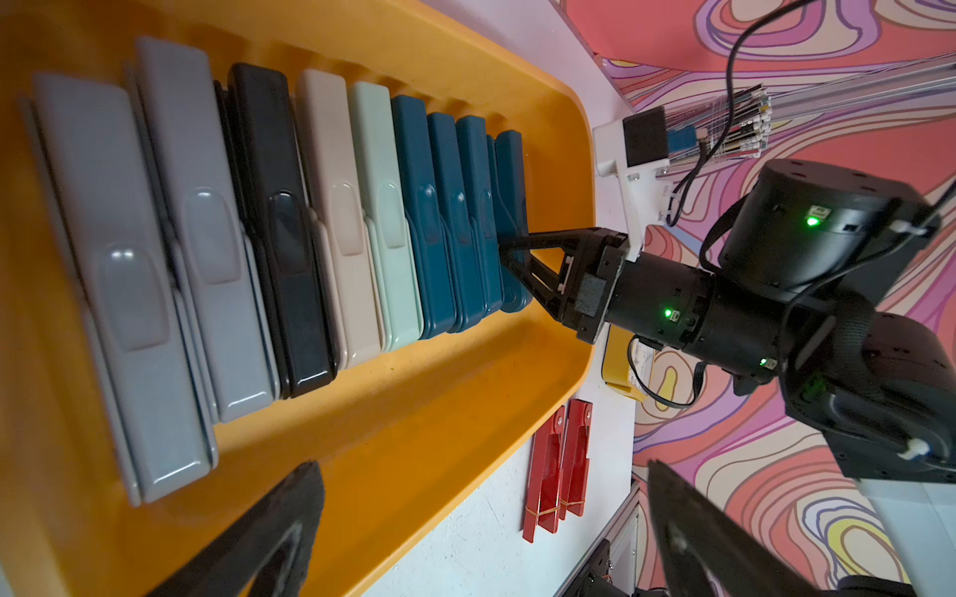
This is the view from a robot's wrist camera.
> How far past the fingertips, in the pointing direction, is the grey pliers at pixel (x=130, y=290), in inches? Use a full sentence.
The forward offset of the grey pliers at pixel (x=130, y=290) from the gripper's fingertips along the gripper's axis is 1.6 inches.
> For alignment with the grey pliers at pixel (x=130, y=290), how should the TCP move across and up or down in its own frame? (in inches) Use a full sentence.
To line the gripper up with the grey pliers at pixel (x=130, y=290) in its own frame, it should move 4.7 inches to the left and 1.4 inches up.
